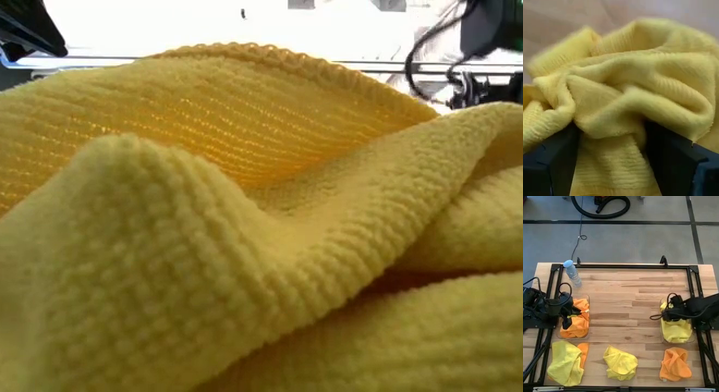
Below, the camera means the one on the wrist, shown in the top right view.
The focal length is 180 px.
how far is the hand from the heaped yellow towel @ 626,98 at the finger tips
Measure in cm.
3.0 centimetres, roughly.
